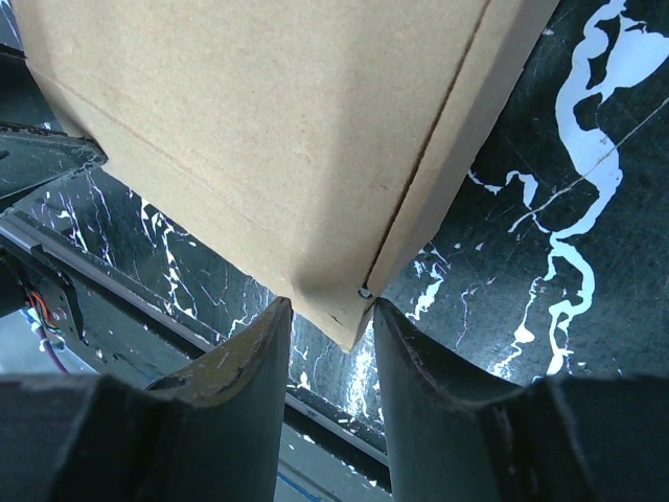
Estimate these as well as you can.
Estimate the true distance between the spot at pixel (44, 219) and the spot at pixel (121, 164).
~24.5 centimeters

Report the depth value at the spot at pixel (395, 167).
~10.0 centimeters

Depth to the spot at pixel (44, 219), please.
~35.8 centimeters

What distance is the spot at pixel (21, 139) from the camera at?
~16.4 centimeters

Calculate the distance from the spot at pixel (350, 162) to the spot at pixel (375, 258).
~2.8 centimeters

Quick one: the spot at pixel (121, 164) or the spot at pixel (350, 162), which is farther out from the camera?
The spot at pixel (121, 164)

